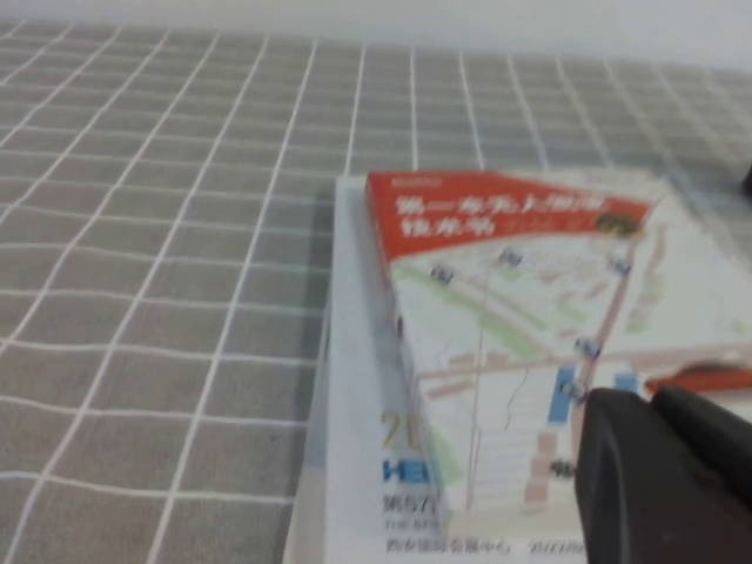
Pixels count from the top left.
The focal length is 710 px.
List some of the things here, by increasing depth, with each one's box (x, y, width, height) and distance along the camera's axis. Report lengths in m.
1. white magazine: [324, 177, 261, 387]; 0.260 m
2. red and white book: [365, 170, 387, 367]; 0.330 m

